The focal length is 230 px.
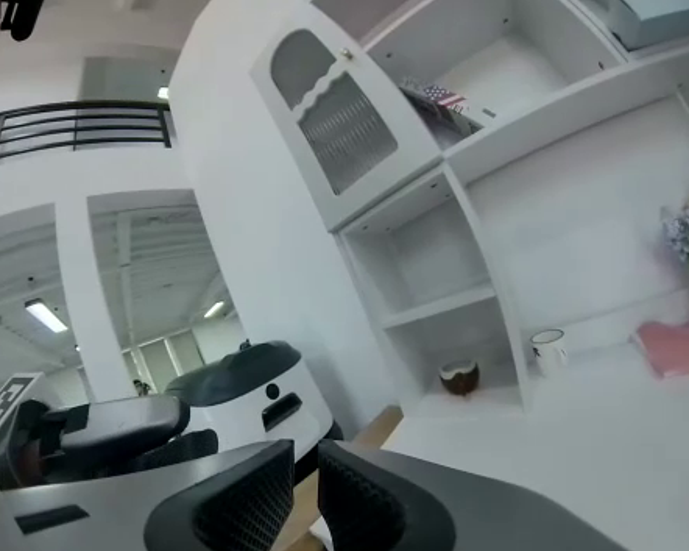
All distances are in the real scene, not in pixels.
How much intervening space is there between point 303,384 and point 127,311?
13.135 ft

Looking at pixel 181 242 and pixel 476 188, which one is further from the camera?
pixel 181 242

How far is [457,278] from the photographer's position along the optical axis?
67.9 centimetres

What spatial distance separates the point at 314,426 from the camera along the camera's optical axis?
752 millimetres

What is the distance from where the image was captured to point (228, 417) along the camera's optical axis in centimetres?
58.5

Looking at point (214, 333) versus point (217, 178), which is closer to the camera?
point (217, 178)

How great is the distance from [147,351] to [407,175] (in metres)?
5.697

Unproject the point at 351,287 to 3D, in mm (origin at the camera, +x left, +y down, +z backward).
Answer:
(-27, 47, -914)

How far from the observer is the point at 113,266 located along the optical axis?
1.931 meters

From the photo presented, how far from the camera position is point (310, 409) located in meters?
0.780

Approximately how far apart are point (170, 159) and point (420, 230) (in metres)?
2.005

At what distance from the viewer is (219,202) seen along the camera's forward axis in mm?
1434

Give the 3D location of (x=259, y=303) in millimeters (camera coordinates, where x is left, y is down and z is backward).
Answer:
(502, 157, -1335)

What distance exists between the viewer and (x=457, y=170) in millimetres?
507

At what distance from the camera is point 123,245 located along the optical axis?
1755mm

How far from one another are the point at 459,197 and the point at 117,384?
5.194 ft

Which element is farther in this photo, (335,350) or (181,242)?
(181,242)
